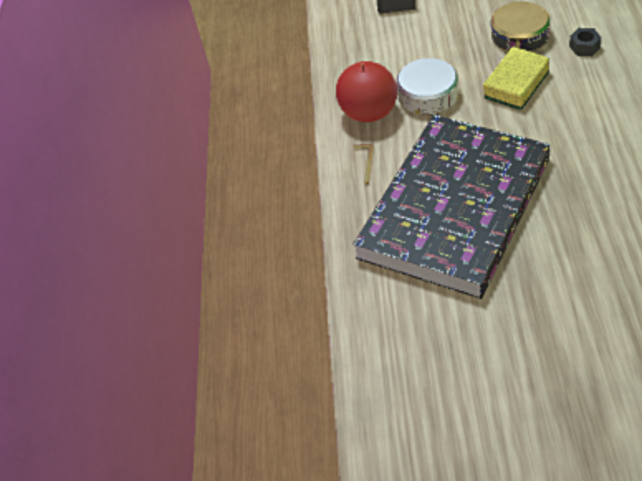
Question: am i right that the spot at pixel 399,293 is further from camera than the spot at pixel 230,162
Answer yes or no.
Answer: No

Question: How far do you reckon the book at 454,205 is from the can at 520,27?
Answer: The Euclidean distance from the book at 454,205 to the can at 520,27 measures 0.34 meters.

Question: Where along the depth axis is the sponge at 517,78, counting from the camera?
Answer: The distance from the camera to the sponge at 517,78 is 1.21 meters.

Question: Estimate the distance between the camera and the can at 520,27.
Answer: From the viewpoint of this photo, the can at 520,27 is 1.26 meters away.

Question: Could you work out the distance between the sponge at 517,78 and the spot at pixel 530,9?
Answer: The sponge at 517,78 and the spot at pixel 530,9 are 0.15 meters apart.

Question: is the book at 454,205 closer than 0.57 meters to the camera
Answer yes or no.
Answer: No

